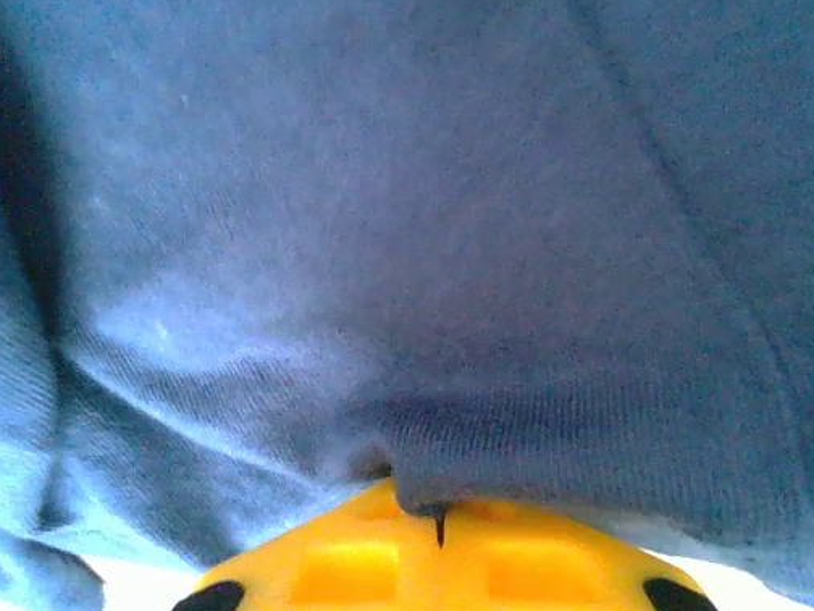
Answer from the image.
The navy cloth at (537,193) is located 50 mm from the end effector's fingertips.
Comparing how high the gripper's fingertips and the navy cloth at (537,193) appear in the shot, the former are lower.
